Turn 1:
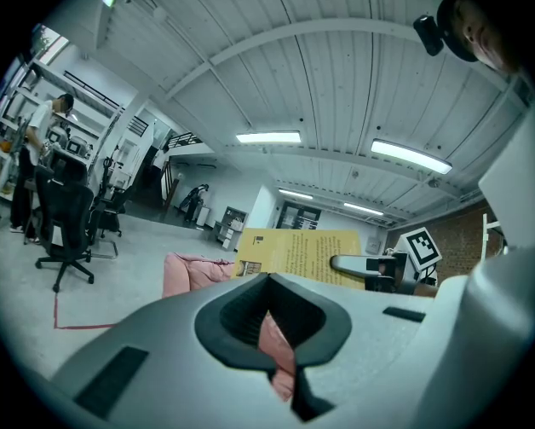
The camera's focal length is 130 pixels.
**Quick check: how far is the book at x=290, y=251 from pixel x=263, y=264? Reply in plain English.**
0.06 m or so.

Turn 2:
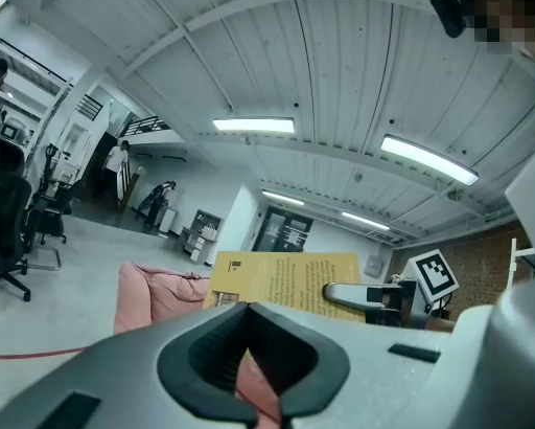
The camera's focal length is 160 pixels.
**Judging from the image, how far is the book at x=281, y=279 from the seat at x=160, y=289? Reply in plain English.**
Close to 0.52 m.

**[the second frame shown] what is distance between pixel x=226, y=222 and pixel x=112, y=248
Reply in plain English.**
Roughly 2.55 m.

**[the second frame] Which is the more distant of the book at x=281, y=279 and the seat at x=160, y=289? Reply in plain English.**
The seat, it's more distant.

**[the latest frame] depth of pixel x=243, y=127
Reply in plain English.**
It's 2.03 m away.

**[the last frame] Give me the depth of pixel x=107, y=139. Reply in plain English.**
Somewhere near 3.07 m.

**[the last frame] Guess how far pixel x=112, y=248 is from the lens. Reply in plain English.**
That's 1.87 m.

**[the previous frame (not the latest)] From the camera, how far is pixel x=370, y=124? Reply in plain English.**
Pixel x=370, y=124 sits about 1.28 m away.

